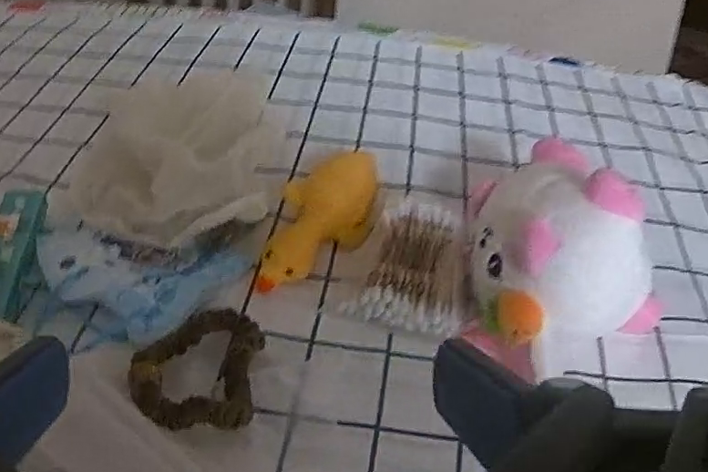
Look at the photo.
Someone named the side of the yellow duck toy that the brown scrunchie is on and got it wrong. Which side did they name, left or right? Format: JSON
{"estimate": "right"}
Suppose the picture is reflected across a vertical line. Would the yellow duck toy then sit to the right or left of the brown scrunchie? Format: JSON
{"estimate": "left"}
